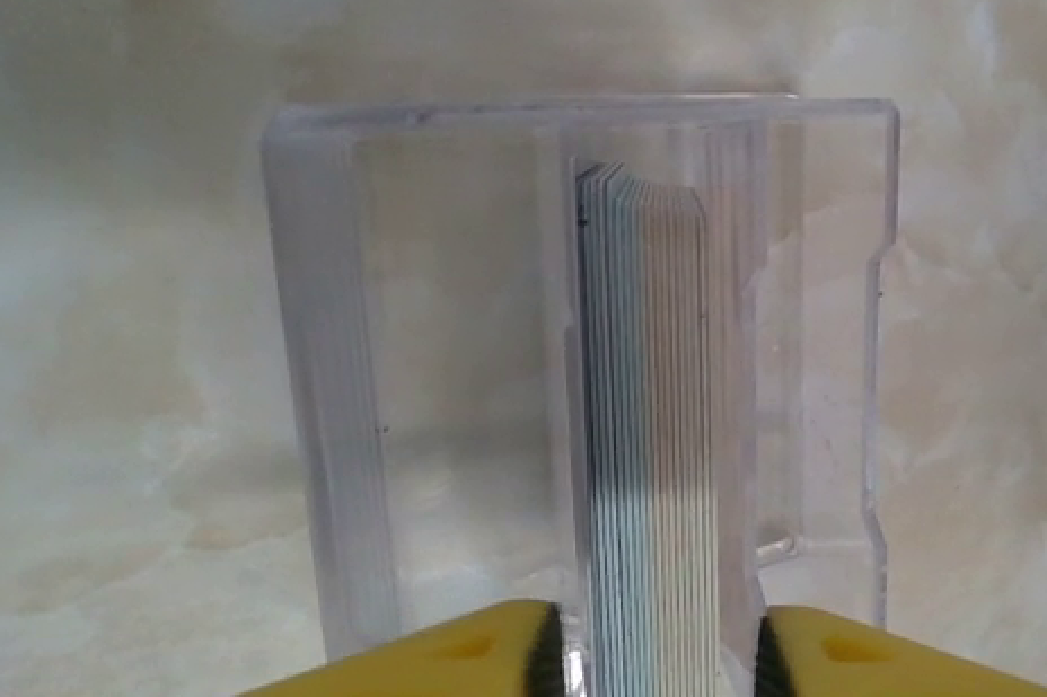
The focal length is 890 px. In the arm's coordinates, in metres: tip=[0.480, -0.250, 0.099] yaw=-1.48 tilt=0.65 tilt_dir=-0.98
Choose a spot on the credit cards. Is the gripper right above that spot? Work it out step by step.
Credit cards: at (650, 495)
Spot straight below the gripper: (595, 594)
Gap right in the image ≈ 0.006 m
Gap up in the image ≈ 0.012 m
Image right, in the arm's axes = (cos(yaw), sin(yaw)) = (cos(-1.48), sin(-1.48)) = (0.091, -0.996)
Image up, in the arm's axes = (-sin(yaw), cos(yaw)) = (0.996, 0.091)
Move = gap right × image right + gap up × image up = 0.006 × (0.091, -0.996) + 0.012 × (0.996, 0.091) = (0.012, -0.005) m
New position = tip + move = (0.480, -0.250) + (0.012, -0.005) = (0.492, -0.255) m
Length of the move = √(0.012² + (-0.005)²) = 0.013 m
Lined up (within 0.02 m)? 0.013 < 0.02, so yes
